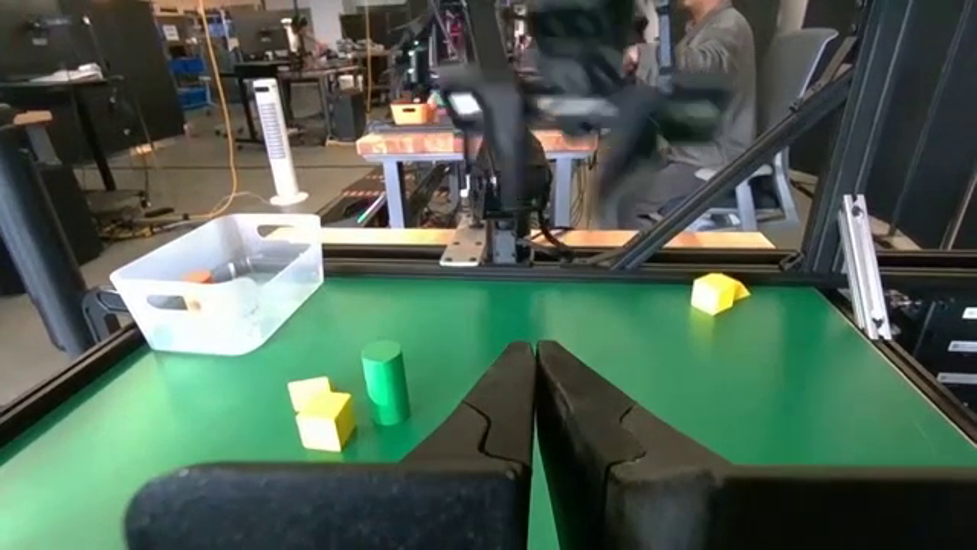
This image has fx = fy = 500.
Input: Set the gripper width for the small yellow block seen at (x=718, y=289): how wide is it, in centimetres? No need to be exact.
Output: 5 centimetres
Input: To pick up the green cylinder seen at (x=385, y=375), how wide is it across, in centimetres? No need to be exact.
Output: 3 centimetres
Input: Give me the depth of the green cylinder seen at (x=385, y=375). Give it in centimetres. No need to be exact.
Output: 36 centimetres
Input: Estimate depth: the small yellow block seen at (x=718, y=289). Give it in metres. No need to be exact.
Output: 0.51 metres
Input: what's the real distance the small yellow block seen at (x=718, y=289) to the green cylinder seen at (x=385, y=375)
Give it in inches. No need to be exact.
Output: 14 inches
